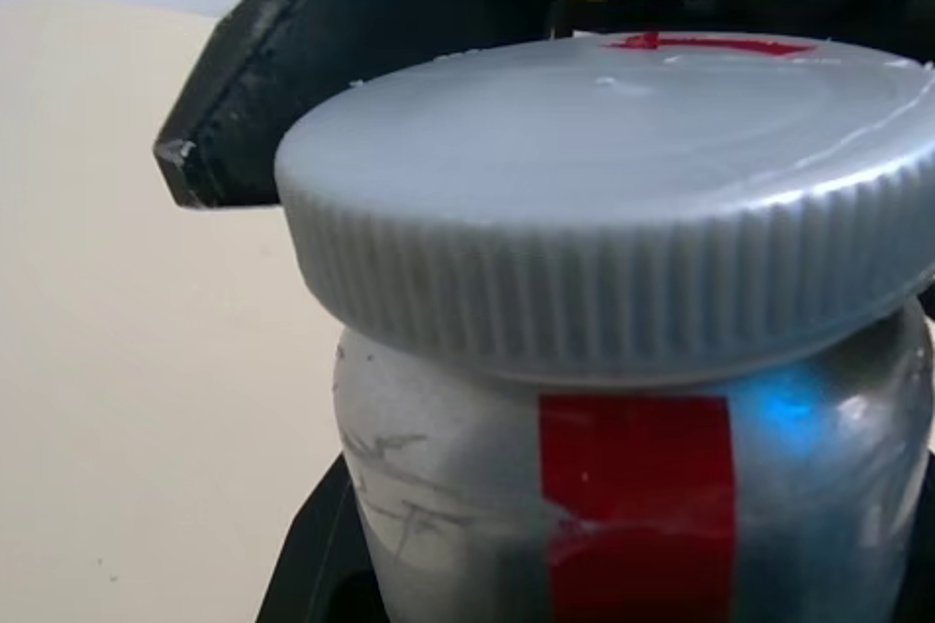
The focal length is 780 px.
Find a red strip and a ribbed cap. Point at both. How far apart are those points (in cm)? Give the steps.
Red strip: at (639, 469), depth ≈ 6.1 cm
Ribbed cap: at (643, 208), depth ≈ 5.4 cm
Gap across the image ≈ 1.9 cm
Depth gap = 6.1 - 5.4 = 0.7 cm
Distance = sqrt(gap across the image^2 + depth gap^2) = sqrt(1.9^2 + 0.7^2) = 2.0 cm
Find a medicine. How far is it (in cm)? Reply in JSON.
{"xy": [622, 267], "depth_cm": 5.4}
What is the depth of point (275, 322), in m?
0.326
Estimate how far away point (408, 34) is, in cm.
10.8
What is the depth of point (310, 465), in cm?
25.8
